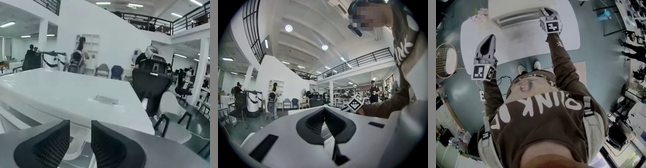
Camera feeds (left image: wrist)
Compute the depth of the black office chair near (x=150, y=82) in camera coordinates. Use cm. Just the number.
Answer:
121.6
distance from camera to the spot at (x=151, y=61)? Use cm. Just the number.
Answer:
111.2
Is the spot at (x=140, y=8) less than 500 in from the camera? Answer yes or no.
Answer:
Yes
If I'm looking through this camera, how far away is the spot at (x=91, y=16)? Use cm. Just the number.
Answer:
308.0
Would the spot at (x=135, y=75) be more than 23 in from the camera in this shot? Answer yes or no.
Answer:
Yes
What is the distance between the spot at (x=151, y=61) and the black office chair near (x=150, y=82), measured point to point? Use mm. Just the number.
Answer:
274
